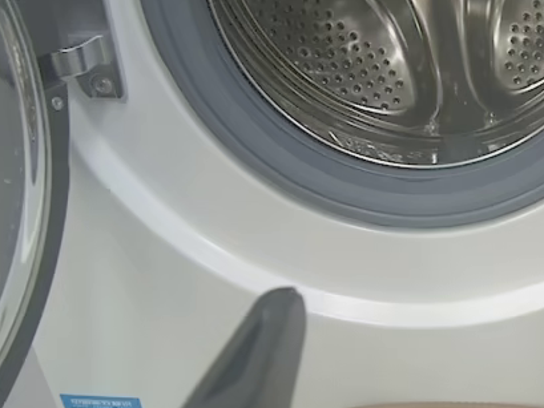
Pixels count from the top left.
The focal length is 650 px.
How far away does the point at (72, 29) sit from the point where this was shot? Tell me briefly. Roughly 0.440m from the viewpoint.
The point at (337, 169): less than 1m from camera? (yes/no) Yes
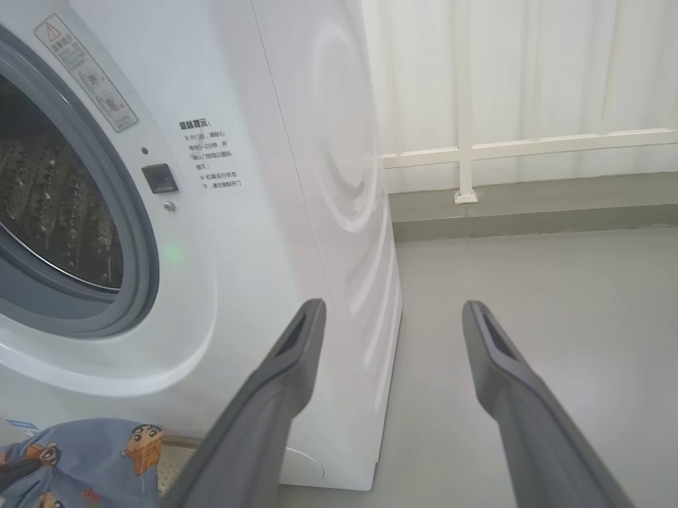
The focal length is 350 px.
How far away does the point at (606, 234) sit from the point where this was shot? Tell me briefly. Roughly 0.915m from the viewpoint.
The point at (253, 114): less than 0.15m from camera? (yes/no) No
